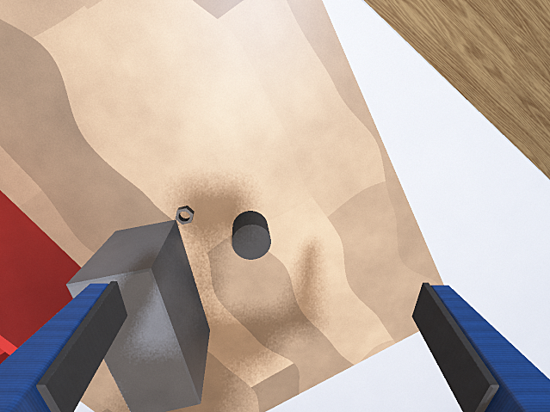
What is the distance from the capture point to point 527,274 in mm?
306

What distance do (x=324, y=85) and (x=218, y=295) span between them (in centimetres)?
20.2

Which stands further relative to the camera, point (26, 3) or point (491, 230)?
point (491, 230)

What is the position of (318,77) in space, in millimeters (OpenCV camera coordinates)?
(32, -95, 215)

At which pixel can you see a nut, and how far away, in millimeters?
[181,218], 238 millimeters

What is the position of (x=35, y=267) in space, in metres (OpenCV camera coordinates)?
(-0.172, 0.044, 0.209)

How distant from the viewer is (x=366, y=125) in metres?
0.231

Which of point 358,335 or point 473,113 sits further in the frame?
point 358,335

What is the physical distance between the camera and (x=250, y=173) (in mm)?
234

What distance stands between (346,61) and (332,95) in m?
0.025

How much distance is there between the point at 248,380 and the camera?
12.34 inches

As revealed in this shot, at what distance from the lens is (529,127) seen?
995mm

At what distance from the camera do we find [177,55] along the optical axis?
0.200 metres

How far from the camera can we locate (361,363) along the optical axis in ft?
1.063

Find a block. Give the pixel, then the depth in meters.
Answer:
(157, 317), 0.182 meters

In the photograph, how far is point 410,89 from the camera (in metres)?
0.226

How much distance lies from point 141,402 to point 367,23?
31.2cm

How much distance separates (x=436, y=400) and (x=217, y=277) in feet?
1.065

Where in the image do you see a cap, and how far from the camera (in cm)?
[250,236], 22.2 cm

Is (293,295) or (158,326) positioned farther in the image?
(293,295)
